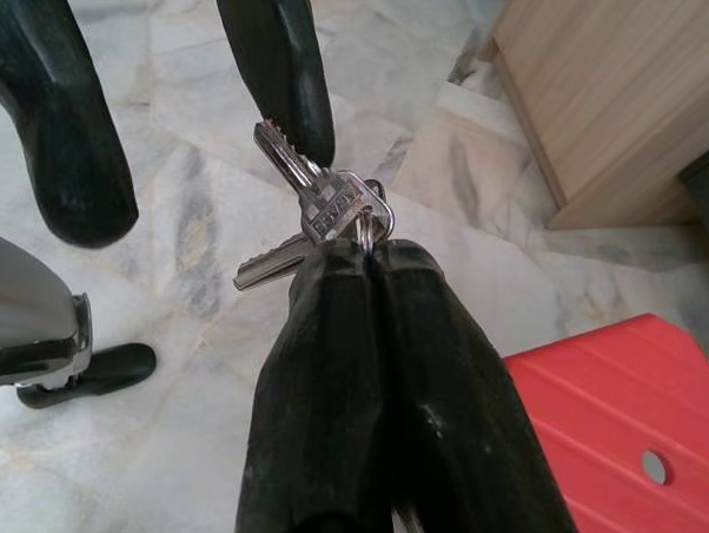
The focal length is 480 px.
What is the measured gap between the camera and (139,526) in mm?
680

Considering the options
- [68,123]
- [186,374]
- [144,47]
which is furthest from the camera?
[144,47]

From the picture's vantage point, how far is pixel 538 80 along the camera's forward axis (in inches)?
42.92

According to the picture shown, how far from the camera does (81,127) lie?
87 millimetres

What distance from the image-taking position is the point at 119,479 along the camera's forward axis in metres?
0.699

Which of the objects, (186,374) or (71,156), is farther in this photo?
(186,374)

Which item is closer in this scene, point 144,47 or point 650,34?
point 650,34

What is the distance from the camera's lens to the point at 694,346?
516 mm

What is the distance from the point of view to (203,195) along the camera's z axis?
0.940m

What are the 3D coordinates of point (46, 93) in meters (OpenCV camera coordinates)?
(-0.054, -0.030, 0.082)

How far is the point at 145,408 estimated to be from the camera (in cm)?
74.6

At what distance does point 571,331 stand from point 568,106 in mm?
481

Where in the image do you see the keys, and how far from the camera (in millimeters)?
(318, 215), 105 millimeters

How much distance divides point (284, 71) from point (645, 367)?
0.510 m

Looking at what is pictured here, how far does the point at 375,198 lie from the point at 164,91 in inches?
42.70

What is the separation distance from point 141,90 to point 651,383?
1.063 m

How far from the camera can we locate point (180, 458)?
728mm

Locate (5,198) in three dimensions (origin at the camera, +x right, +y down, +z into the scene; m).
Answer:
(-0.627, -0.122, 0.844)
